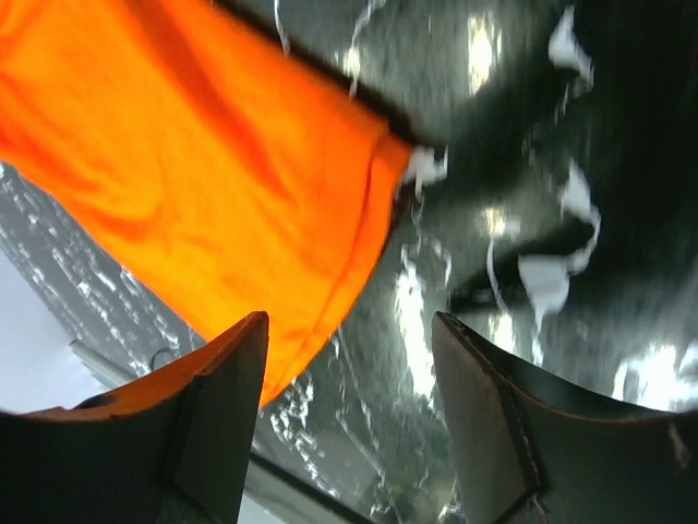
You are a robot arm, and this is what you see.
- How far off is the point at [417, 158] from whoever took this picture in cm? No need to be exact. Say it as you would aloud.
- Twelve centimetres
- How far away from the viewer does the point at [224, 27] sit in cm? No need to be exact. Say it as you would aloud.
- Thirteen centimetres
- How far away does the point at [242, 109] sit from the point where this was shot in cm? No need to be exact. Say it as you would aloud.
- Fourteen centimetres
